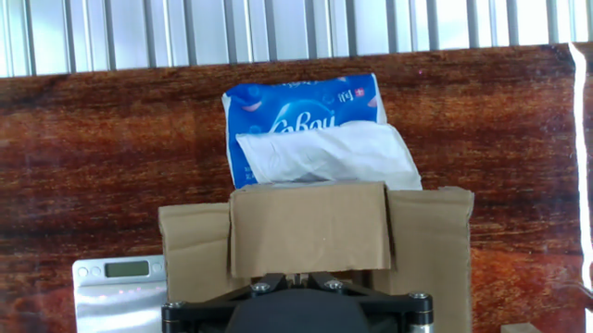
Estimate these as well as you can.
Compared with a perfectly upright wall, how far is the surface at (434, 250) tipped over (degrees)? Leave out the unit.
50
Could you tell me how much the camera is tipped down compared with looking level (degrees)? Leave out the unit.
89
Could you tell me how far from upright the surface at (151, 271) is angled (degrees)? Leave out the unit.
86
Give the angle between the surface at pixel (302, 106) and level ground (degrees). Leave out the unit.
19
